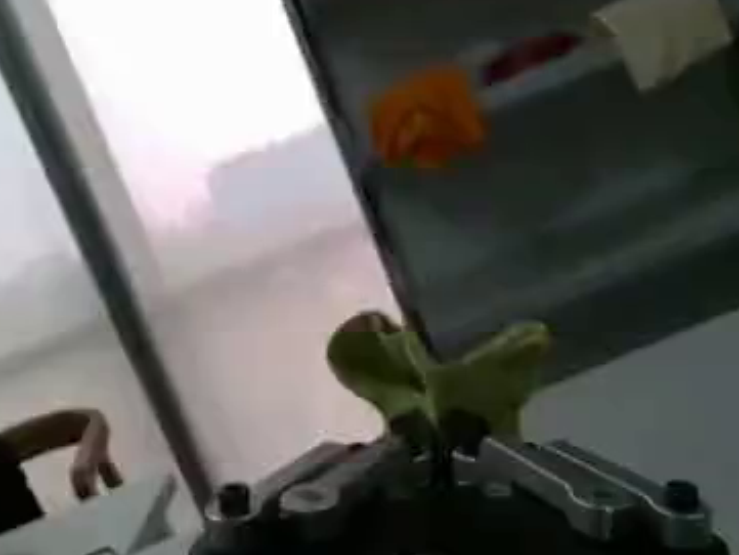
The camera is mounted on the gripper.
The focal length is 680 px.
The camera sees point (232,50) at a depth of 168.8 centimetres.
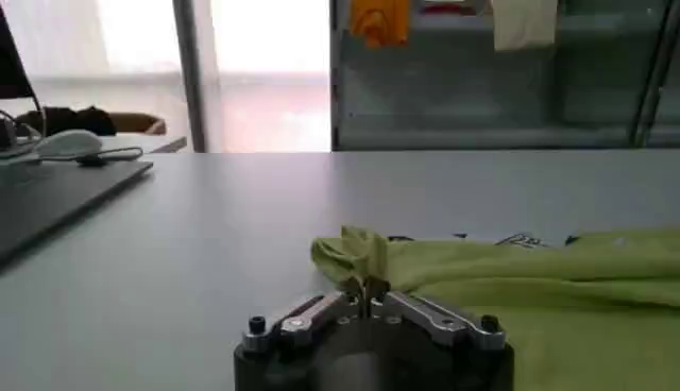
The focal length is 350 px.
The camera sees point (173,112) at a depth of 177.8 centimetres.
